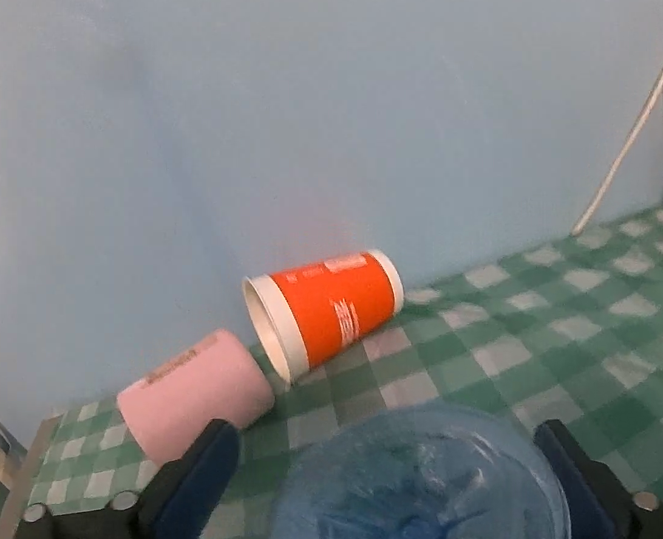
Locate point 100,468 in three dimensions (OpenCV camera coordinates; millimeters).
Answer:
(-226, 173, 264)

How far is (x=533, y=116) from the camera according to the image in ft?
0.978

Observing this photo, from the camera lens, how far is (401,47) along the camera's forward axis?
273 millimetres

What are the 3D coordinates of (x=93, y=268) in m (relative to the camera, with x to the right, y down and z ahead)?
(-0.242, -0.009, 0.323)

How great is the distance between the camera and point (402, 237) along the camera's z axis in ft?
1.114

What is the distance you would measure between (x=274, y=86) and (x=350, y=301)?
186 millimetres

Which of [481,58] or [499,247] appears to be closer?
[481,58]

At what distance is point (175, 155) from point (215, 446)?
27.0 centimetres

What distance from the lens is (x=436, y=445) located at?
77mm

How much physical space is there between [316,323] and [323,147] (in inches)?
5.81

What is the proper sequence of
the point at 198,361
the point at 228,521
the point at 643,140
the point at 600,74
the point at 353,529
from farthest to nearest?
the point at 643,140, the point at 600,74, the point at 198,361, the point at 228,521, the point at 353,529

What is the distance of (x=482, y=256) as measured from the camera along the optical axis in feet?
1.153

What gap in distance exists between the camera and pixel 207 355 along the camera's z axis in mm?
235

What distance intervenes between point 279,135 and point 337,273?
0.416 ft

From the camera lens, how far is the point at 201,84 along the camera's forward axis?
274 mm

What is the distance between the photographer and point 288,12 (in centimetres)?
25.6

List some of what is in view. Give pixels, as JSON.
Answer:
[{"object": "clear blue cup", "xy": [419, 537]}]

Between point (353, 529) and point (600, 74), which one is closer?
point (353, 529)
